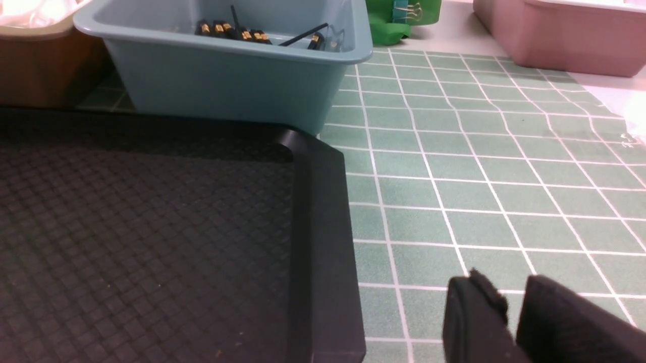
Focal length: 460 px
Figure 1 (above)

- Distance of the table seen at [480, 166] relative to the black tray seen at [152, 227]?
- 265 mm.
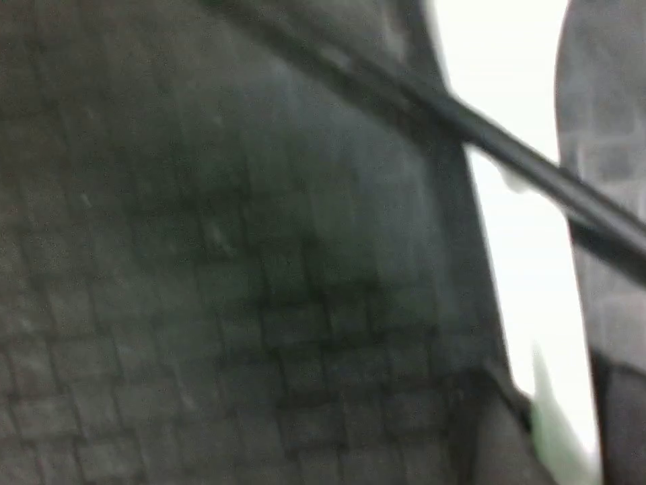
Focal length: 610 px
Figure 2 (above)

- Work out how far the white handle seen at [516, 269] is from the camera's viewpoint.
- 116 mm.
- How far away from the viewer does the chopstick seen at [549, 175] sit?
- 110 mm.
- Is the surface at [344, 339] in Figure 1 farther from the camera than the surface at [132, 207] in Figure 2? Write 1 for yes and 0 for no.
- 1
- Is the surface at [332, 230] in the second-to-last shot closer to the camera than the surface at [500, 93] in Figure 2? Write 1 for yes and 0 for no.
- 0
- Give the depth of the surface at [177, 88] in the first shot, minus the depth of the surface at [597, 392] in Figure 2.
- 249 mm.
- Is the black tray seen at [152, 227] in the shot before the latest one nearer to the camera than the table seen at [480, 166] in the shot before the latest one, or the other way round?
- The black tray.
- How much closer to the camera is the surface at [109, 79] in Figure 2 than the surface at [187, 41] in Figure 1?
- 214 mm.
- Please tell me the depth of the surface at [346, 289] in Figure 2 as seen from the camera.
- 122 mm.
